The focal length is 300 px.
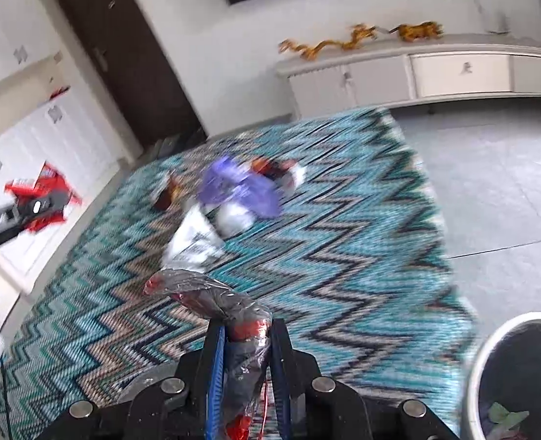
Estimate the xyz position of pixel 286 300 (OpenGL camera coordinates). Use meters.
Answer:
(0.013, -0.065, -0.240)

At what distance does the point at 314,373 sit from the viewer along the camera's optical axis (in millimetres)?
85

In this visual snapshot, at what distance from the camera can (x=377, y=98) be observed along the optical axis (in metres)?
1.308

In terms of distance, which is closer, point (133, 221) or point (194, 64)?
point (133, 221)

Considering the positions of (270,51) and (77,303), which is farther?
(270,51)

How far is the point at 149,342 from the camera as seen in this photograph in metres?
0.249

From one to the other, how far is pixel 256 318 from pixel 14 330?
6.577 feet

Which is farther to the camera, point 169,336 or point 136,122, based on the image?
point 136,122

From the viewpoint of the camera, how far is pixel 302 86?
4.322 ft

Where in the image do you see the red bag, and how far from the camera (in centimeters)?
[39,186], 22.3 centimeters

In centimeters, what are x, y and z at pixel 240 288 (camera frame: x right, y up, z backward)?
(-2.7, -6.2, -26.6)

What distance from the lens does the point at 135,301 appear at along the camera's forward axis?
0.303 m

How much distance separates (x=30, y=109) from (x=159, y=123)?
1190 millimetres

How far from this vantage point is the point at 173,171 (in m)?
0.546

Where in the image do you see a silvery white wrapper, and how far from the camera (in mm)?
[195,240], 292 mm

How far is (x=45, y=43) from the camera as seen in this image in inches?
65.55

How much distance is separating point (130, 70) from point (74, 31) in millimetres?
735

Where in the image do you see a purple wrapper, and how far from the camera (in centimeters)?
[236,186], 30.1 centimeters

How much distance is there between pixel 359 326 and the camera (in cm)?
19.8

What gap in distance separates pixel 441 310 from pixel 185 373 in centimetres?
17.8

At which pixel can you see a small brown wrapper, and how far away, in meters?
(168, 196), 0.430 meters

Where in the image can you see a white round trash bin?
(539, 318)
